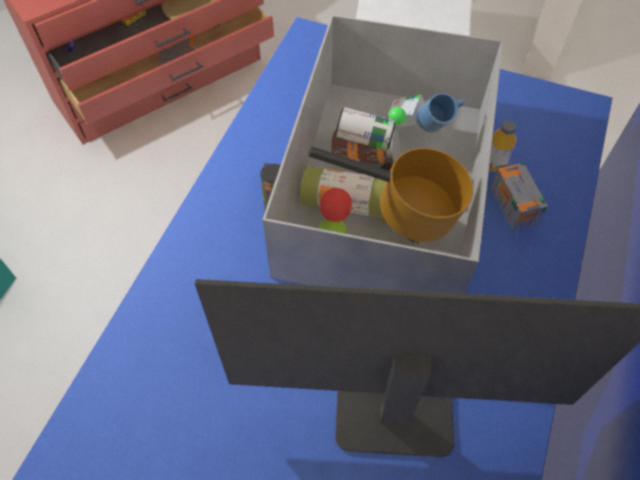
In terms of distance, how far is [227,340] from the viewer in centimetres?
97.0

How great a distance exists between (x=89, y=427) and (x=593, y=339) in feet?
2.94

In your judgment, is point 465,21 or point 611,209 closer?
point 611,209

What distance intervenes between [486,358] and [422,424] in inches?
11.07

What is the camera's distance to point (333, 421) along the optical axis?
3.936 ft

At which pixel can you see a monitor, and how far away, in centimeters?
(405, 351), 96.4 centimeters

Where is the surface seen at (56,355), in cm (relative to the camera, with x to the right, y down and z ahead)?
(-90.7, 39.8, 218.3)

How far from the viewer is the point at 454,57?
1.51 meters

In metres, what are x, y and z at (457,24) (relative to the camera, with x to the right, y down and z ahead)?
(0.524, -0.821, 2.417)

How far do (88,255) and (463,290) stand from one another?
5.392 ft

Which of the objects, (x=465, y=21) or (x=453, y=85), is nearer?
(x=453, y=85)

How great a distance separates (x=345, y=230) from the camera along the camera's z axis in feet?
4.49

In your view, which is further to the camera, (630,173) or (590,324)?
(630,173)

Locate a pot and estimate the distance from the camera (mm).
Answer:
(419, 187), 1358 mm

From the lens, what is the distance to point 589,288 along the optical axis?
1.54 meters

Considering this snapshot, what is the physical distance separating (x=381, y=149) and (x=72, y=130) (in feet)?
5.88

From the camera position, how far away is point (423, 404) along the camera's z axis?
1208 mm

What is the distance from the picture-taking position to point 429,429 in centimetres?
118.2

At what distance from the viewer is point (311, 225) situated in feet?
4.71
